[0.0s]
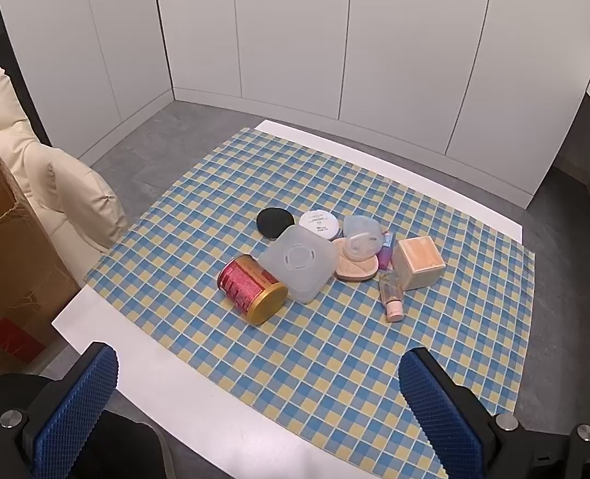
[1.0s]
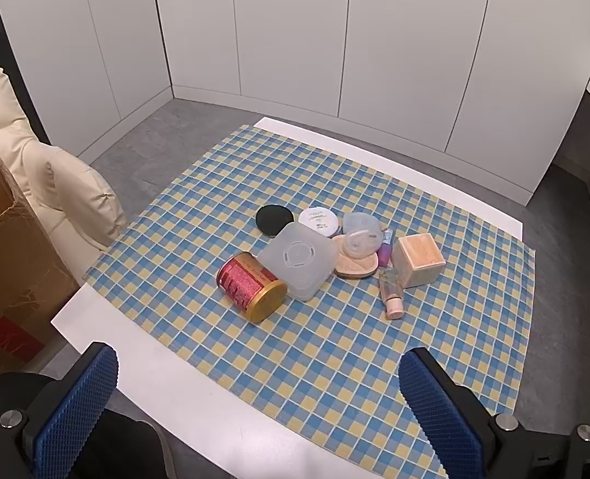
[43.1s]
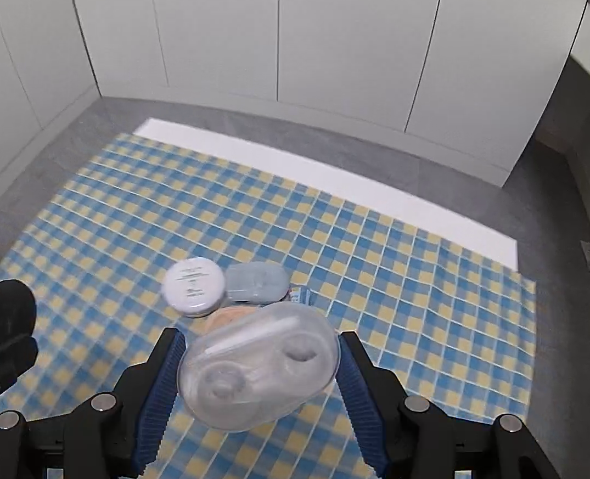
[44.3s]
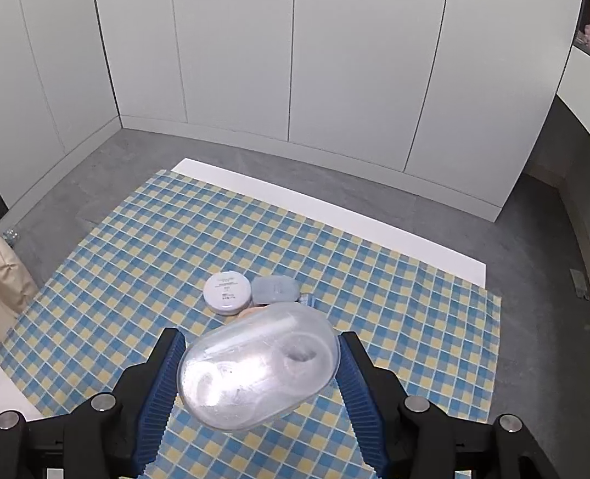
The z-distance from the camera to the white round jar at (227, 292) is 38cm.
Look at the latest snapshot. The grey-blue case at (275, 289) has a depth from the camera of 40cm.
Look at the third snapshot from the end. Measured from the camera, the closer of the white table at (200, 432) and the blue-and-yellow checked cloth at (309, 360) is the white table.
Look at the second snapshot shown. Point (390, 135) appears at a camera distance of 132cm.
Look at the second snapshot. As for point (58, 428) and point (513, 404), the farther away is point (513, 404).
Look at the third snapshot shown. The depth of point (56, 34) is 92cm.
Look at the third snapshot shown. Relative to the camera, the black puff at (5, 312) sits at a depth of 12cm.
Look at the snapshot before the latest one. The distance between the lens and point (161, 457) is 21cm.
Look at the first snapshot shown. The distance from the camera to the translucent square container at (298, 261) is 40cm.
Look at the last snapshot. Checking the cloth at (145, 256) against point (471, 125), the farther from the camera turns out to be point (471, 125).
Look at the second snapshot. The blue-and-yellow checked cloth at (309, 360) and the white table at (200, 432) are 14cm apart.
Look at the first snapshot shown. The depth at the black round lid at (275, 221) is 47cm.
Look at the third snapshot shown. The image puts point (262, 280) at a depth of 30cm.
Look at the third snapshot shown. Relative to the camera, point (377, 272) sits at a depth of 33cm.
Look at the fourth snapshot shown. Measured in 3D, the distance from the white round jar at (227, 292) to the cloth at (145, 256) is 14cm.
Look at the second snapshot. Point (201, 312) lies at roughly 39cm from the camera.
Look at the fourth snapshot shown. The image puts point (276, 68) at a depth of 110cm.
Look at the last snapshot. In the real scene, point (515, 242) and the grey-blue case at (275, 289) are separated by 122cm, point to point.
